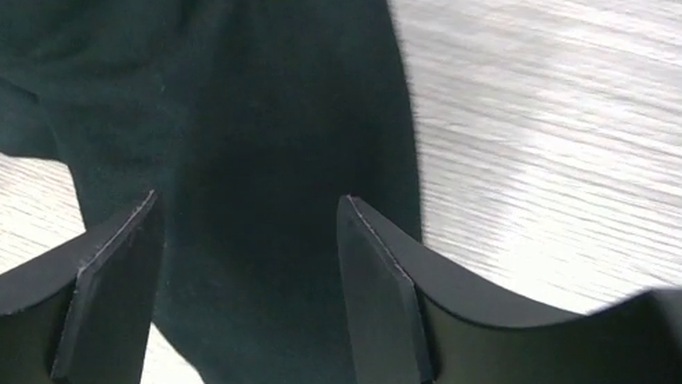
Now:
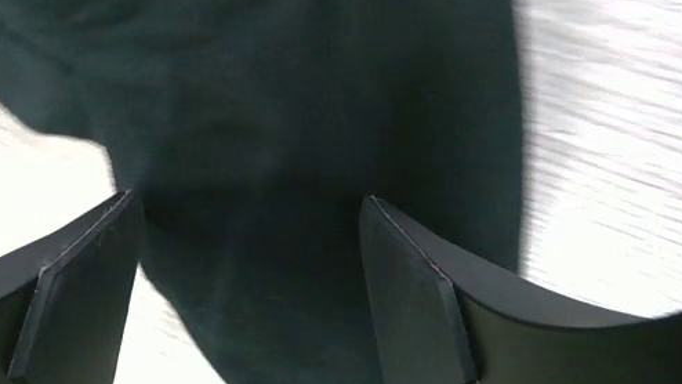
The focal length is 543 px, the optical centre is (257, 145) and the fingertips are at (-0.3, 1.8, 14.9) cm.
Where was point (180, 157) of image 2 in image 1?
[127, 166]
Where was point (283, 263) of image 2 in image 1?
[221, 249]
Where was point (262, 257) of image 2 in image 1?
[203, 245]
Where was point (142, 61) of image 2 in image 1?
[92, 86]
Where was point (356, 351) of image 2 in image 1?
[288, 323]
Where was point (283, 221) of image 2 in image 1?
[218, 213]
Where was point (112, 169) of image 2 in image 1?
[73, 183]
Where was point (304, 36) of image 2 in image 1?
[222, 58]
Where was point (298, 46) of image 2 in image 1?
[218, 66]
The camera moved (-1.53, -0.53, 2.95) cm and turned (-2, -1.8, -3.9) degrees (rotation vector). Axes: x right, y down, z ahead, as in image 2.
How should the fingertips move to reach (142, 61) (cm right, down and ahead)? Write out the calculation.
Same point in image 1: (92, 86)
Lens distortion: small
With the camera's turn undone = (92, 86) rotated by (2, 1.8, 3.9) degrees = (115, 57)
Shift in x = 115 − 142 = -27 px
Pixels from centre = 115 − 257 = -142 px
Depth = (focal length × move right − pixels from centre × move ahead) / shift = (543 × (-1.53) − (-142) × 2.95) / (-27) = (-830.79 − (-418.9)) / (-27) = -411.89 / (-27) = 15.3 cm
Right of the camera = (x − centre x) × depth / focal length = (142 − 257) × 15.3 / 543 = -3.2 cm
Down from the camera = (y − centre y) × depth / focal length = (61 − 145) × 15.3 / 543 = -2.4 cm
From the fingertips = (right, down, depth) − fingertips = (-3.2, -2.4, 15.3) − (-0.3, 1.8, 14.9) = (-2.9, -4.2, 0.4) cm
If I closed now, would that point be between the fingertips? no
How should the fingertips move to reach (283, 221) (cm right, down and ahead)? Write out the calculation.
Same point in image 1: (218, 213)
Lens distortion: small
With the camera's turn undone = (218, 213) rotated by (2, 1.8, 3.9) degrees = (231, 192)
Shift in x = 231 − 283 = -52 px
Pixels from centre = 231 − 257 = -26 px
Depth = (focal length × move right − pixels from centre × move ahead) / shift = (543 × (-1.53) − (-26) × 2.95) / (-52) = (-830.79 − (-76.7)) / (-52) = -754.09 / (-52) = 14.5 cm
Right of the camera = (x − centre x) × depth / focal length = (283 − 257) × 14.5 / 543 = 0.7 cm
Down from the camera = (y − centre y) × depth / focal length = (221 − 145) × 14.5 / 543 = 2.0 cm
From the fingertips = (right, down, depth) − fingertips = (0.7, 2.0, 14.5) − (-0.3, 1.8, 14.9) = (1.0, 0.2, -0.4) cm
If I closed now, would that point be between the fingertips? yes
